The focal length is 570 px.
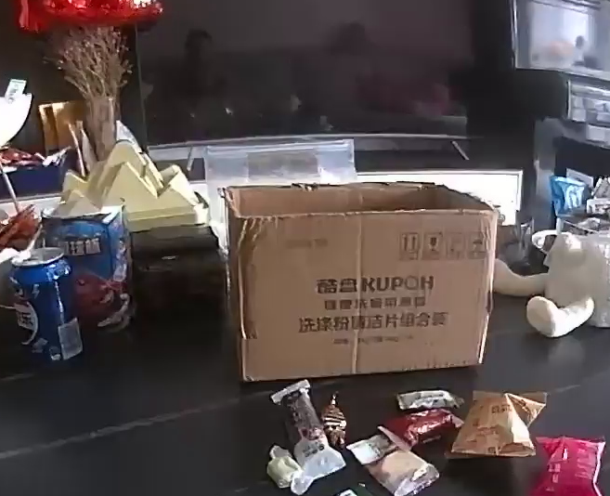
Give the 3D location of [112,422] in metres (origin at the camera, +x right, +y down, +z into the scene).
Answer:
(-0.157, 0.142, 0.434)

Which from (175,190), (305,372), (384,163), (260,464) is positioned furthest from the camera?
(384,163)

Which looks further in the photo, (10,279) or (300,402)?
(10,279)

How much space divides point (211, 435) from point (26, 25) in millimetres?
1705

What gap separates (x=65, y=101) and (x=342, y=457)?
172.9 centimetres

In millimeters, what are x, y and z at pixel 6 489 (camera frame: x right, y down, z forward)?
(-214, 172, 344)

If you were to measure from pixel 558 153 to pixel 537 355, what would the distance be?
1.98 meters

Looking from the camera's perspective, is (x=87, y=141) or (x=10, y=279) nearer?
(x=10, y=279)

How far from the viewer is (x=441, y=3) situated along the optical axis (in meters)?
1.89

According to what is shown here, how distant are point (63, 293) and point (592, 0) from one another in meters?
2.15

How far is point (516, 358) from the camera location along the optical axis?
549 millimetres

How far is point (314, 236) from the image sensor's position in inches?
18.17

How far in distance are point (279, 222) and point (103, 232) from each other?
8.51 inches

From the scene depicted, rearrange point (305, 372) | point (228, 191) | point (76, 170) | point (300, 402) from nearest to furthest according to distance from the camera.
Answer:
1. point (300, 402)
2. point (305, 372)
3. point (228, 191)
4. point (76, 170)

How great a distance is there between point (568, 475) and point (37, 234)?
0.55m

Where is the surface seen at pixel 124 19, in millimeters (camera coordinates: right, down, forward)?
(-493, -684, 1521)

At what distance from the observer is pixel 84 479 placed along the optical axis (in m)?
0.36

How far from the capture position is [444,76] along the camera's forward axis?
78.01 inches

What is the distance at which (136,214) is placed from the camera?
69.1 cm

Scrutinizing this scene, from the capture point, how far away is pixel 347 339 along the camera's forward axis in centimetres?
49.2

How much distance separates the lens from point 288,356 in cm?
48.8

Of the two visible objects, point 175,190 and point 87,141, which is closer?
point 175,190

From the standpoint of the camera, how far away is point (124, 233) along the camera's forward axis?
59.5cm
